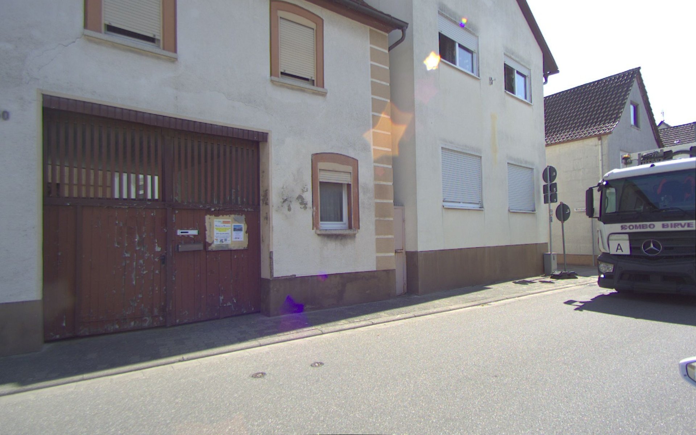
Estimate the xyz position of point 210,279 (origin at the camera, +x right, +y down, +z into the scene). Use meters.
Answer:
(-2.44, 0.99, 6.20)

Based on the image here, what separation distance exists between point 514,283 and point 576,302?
2.68 metres

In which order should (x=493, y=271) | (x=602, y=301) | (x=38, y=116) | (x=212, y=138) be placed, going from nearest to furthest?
(x=38, y=116), (x=212, y=138), (x=602, y=301), (x=493, y=271)

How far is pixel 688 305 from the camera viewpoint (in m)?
7.04

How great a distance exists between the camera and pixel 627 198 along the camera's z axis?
977 centimetres

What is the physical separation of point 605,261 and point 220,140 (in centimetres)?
928

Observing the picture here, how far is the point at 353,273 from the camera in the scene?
758 cm

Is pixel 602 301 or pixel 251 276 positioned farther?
pixel 602 301

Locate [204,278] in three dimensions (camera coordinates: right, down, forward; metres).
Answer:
(-2.51, 0.96, 6.15)

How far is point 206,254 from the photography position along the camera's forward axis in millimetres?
6188

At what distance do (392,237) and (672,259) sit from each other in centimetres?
596

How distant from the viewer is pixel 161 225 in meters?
5.80

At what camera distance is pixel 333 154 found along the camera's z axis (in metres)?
7.30

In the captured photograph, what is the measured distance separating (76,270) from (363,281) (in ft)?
16.4

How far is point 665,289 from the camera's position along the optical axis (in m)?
8.88

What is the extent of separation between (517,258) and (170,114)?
10.9m

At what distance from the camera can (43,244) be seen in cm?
499

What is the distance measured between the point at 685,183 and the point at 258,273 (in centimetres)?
1016

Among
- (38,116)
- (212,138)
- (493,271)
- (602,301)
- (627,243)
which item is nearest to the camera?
(38,116)

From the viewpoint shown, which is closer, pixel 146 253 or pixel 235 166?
pixel 146 253

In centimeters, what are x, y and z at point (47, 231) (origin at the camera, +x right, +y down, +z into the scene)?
(-426, 15, 502)

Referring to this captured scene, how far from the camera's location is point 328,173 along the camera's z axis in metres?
7.31

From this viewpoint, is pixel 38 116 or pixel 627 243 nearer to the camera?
pixel 38 116
